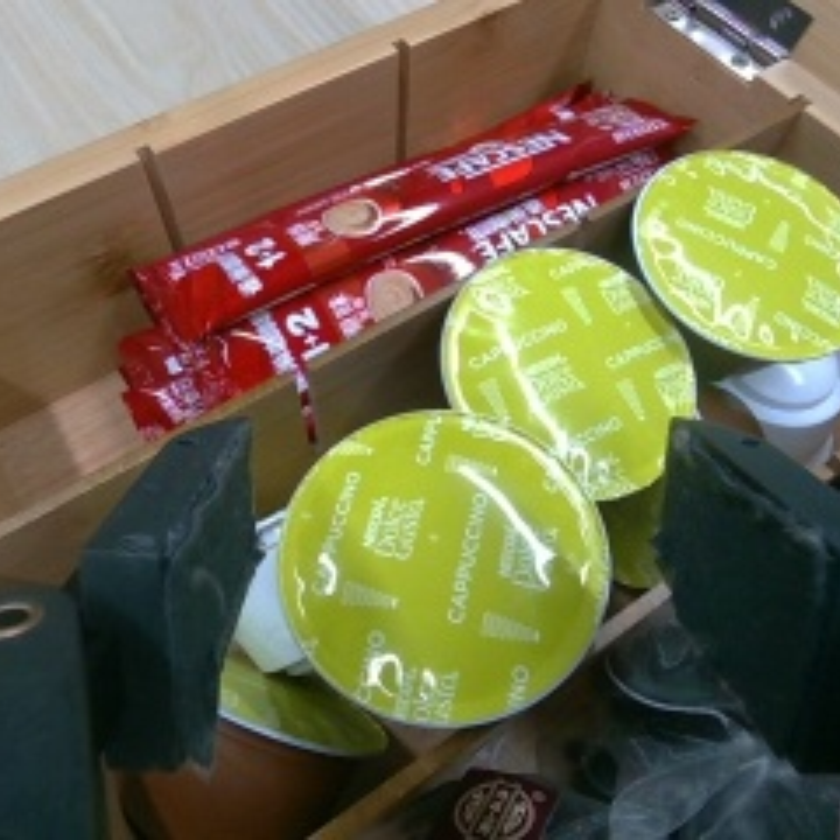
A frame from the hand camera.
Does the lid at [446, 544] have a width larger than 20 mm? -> yep
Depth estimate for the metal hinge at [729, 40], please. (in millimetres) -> 195
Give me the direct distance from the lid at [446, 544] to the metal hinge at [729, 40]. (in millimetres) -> 160
